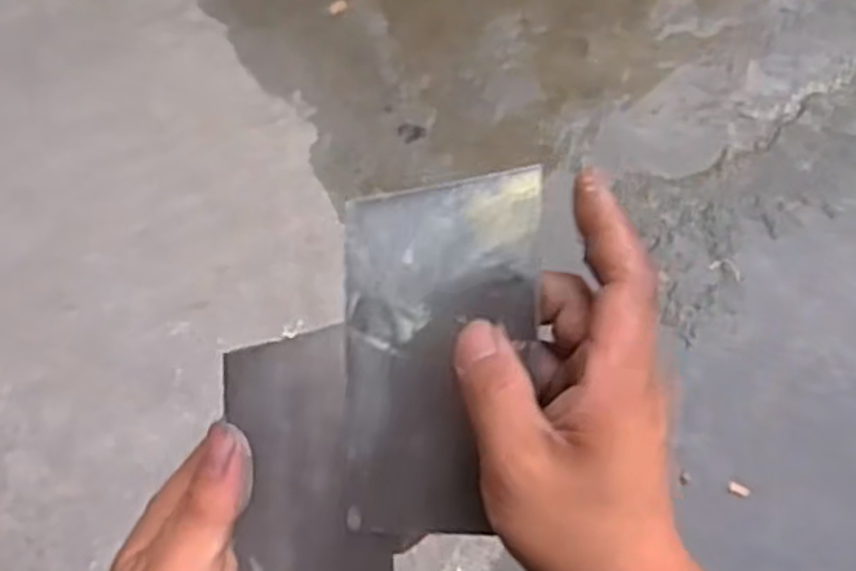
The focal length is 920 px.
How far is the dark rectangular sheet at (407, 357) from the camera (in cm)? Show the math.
Endpoints: (444, 184), (444, 535)
True span: about 13.3 cm
Span in the image = 535 - 184 = 351 px
Distance from the camera = focal length * true span / span in the image = 920 * 13.3 / 351 = 34.9 cm
